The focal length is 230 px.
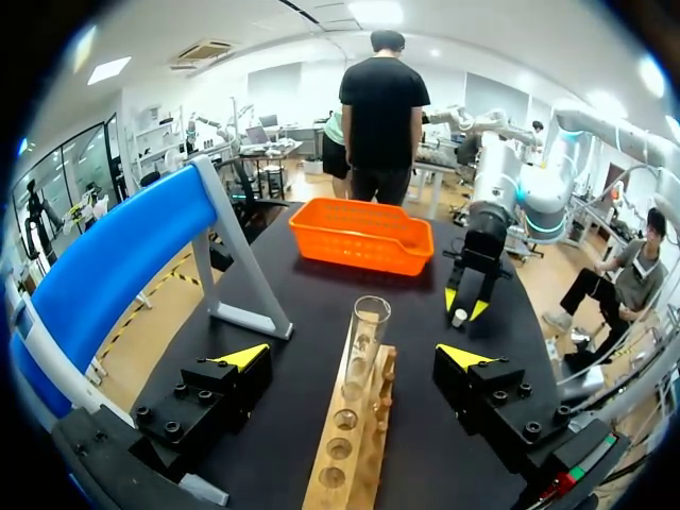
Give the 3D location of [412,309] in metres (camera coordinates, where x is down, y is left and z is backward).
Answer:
(0.078, -0.111, -0.388)

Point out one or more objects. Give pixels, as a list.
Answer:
- test tube (366,341)

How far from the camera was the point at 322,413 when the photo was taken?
0.794ft

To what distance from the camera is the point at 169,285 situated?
1.419m

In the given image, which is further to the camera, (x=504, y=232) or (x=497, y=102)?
(x=497, y=102)

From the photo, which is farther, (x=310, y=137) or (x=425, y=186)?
(x=310, y=137)

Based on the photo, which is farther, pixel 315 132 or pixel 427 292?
pixel 315 132

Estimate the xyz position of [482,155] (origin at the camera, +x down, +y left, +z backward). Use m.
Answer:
(-0.237, -0.284, -0.382)

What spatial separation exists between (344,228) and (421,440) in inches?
18.99

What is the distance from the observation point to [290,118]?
14.856 feet

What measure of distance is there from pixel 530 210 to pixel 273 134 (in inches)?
221.68

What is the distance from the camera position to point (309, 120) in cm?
449.0

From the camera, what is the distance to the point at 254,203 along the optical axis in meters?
1.279

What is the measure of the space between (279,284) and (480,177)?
45.4 centimetres

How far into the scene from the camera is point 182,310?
48.98 inches

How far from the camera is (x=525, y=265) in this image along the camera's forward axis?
1.813 metres

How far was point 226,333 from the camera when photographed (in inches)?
12.81

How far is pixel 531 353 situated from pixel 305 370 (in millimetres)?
402
